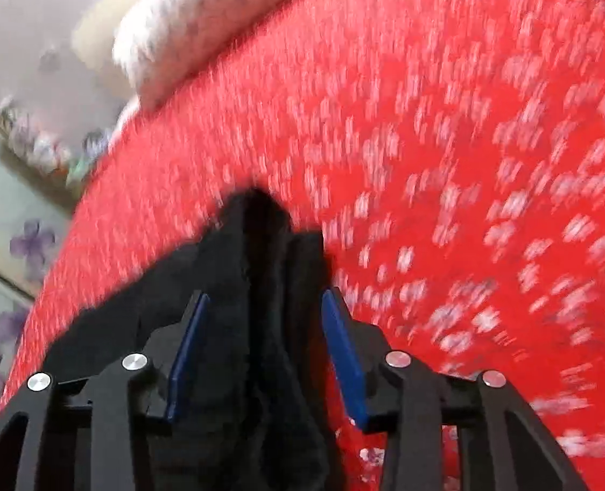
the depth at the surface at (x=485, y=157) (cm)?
18.2 cm

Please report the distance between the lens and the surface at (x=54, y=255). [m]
1.743 m

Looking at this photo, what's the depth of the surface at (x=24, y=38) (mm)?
1191 mm

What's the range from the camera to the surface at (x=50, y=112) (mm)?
1585 mm

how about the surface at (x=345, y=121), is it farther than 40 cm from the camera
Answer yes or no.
no

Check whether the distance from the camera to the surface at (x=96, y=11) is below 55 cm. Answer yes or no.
no

